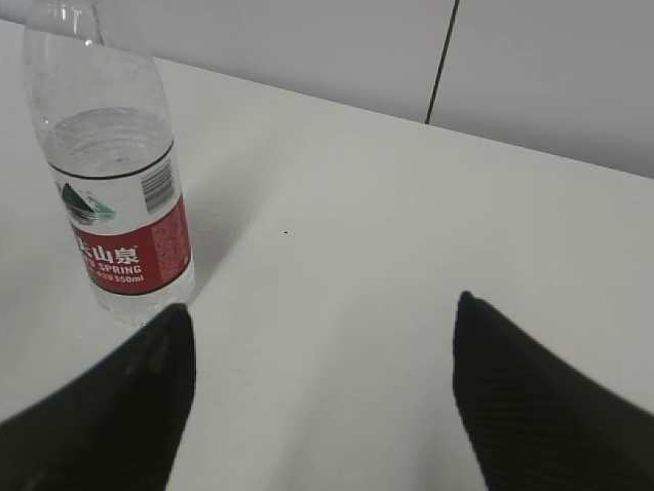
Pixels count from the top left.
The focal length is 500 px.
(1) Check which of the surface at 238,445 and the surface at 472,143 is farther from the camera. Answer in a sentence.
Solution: Seen from the camera, of the surface at 238,445 and the surface at 472,143 the further one is the surface at 472,143.
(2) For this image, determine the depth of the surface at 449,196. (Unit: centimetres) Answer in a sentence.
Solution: In camera coordinates, the surface at 449,196 has a depth of 45.0cm.
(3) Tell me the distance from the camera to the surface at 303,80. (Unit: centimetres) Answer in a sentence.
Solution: The picture puts the surface at 303,80 at a depth of 57.0cm.
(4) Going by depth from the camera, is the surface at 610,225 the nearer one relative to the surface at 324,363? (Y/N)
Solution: N
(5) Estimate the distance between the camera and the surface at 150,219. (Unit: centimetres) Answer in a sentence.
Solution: From the viewpoint of this photo, the surface at 150,219 is 27.3cm away.
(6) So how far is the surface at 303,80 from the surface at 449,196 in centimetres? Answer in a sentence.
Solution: In the real scene, the surface at 303,80 and the surface at 449,196 are separated by 23.2cm, point to point.
